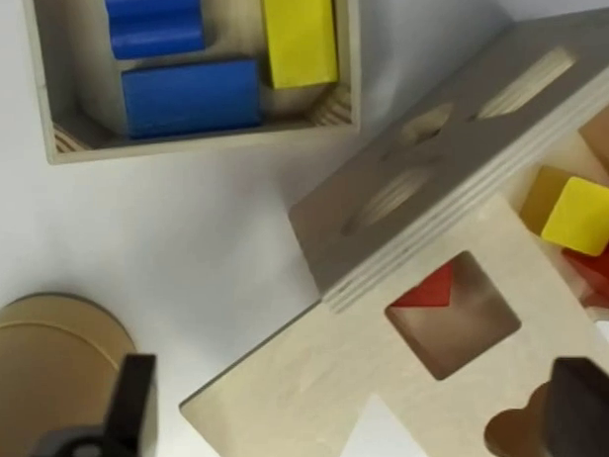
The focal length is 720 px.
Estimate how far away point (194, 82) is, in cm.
32.5
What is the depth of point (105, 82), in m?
0.354
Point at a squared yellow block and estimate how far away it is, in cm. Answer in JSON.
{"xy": [572, 213], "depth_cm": 33.9}
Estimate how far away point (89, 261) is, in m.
0.385
